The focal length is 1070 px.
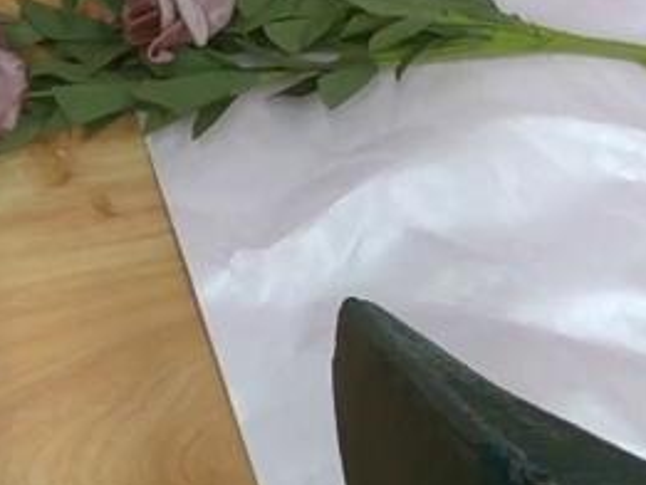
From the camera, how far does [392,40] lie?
378mm

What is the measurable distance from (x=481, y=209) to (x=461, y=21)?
0.067 metres

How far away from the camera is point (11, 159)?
37.5cm

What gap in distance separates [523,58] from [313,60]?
83 millimetres

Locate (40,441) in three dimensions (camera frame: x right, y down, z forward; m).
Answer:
(-0.095, 0.067, 0.352)

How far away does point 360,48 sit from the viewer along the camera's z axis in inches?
14.98

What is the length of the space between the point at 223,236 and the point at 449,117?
0.092 metres

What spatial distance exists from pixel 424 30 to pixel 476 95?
0.107 feet

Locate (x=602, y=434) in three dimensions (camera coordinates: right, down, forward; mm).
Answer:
(89, 62, 378)

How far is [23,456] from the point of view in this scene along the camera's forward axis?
1.149 ft

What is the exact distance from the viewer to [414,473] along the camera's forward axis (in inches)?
4.52

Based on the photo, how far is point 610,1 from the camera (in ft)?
1.375

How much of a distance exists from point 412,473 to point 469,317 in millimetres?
269

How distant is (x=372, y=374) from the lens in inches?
5.16

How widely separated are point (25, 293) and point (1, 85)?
3.00 inches

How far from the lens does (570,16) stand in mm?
415

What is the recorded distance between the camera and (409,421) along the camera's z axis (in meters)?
0.116

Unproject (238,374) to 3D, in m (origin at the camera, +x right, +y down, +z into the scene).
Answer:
(-0.030, 0.045, 0.366)
